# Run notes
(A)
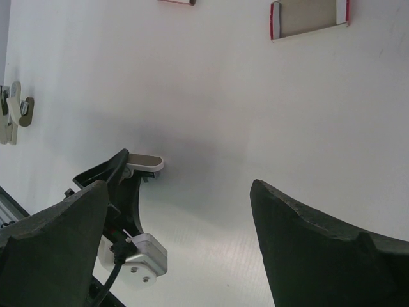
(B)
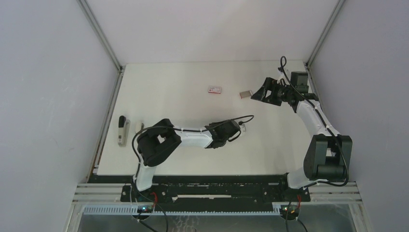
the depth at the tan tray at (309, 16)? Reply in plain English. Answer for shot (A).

The camera is 266 millimetres from the tan tray at (309, 16).

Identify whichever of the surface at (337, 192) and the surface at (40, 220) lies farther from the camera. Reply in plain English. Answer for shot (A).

The surface at (337, 192) is more distant.

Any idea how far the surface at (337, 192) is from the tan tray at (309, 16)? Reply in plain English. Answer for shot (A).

The distance is about 167 millimetres.

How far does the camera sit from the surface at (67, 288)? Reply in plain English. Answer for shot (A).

About 91 millimetres from the camera.

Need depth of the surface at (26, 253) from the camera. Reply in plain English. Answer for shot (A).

The camera is 66 millimetres from the surface at (26, 253).

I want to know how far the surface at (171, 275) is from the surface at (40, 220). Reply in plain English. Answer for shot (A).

It's about 322 millimetres.

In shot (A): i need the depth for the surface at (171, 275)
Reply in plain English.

About 372 millimetres.

